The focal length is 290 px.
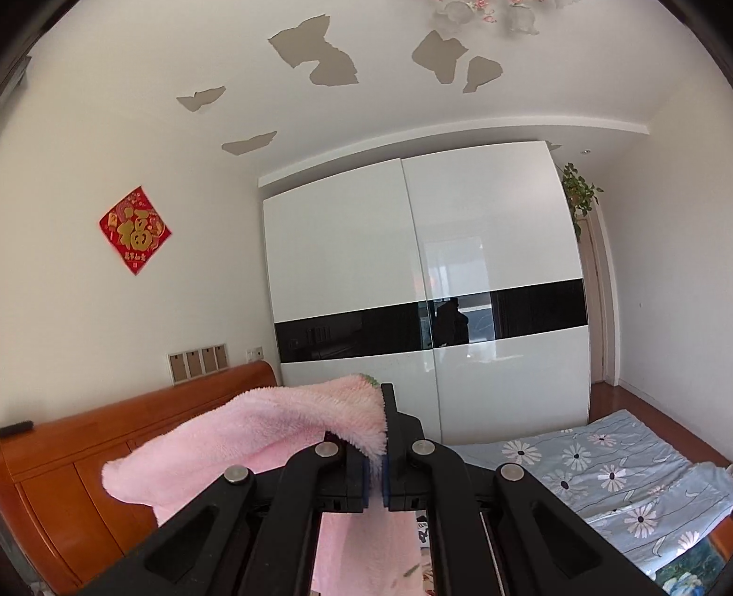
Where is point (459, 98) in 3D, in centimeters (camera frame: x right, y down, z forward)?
(55.1, -121.5, 137.4)

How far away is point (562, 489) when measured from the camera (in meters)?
0.743

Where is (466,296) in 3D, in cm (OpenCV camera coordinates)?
(58.7, -1.2, 162.3)

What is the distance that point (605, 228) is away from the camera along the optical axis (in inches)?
92.84

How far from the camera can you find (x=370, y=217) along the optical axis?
1779 mm

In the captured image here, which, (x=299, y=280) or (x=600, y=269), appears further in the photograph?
(x=600, y=269)

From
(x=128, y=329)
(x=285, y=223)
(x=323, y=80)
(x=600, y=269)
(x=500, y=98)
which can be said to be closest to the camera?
(x=128, y=329)

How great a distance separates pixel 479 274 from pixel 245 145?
1.671 m

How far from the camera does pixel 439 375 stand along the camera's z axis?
1658mm

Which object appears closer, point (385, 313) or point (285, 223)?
point (385, 313)

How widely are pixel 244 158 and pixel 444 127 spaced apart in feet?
4.473

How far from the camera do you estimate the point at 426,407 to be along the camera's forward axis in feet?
5.464

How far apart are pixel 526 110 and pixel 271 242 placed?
2.028 m

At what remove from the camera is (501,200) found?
61.29 inches

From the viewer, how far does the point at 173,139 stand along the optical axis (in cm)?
119.1

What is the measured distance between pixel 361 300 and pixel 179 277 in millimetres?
1078

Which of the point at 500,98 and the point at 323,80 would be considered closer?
the point at 323,80

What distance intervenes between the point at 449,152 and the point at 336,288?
1.158 meters

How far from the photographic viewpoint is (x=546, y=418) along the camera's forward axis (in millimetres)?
1451

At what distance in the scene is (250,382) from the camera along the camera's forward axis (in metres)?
1.476

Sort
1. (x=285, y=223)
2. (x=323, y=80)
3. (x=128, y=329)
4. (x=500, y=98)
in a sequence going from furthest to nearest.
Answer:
(x=285, y=223) > (x=500, y=98) > (x=323, y=80) > (x=128, y=329)

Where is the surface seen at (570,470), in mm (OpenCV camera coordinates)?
(877, 720, 836)

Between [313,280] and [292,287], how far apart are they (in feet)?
0.543
